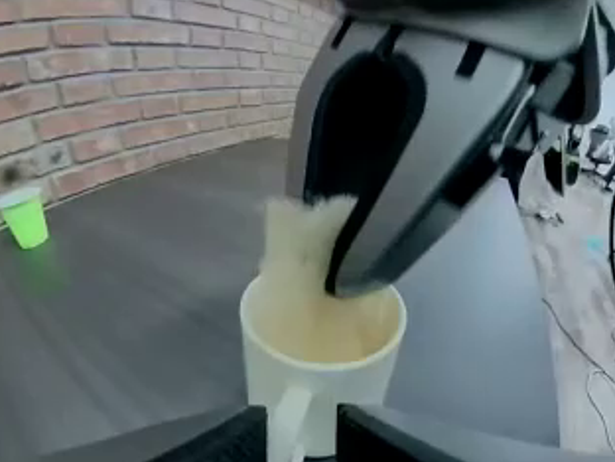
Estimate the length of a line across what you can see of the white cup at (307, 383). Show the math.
Real size ≈ 7.1 cm
Opposite edges: (247, 379), (385, 389)
Apparent size = √((385 − 247)² + (389 − 379)²) = 138 px
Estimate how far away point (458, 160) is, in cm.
8.4
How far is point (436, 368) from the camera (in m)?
0.233
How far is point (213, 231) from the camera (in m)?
0.430
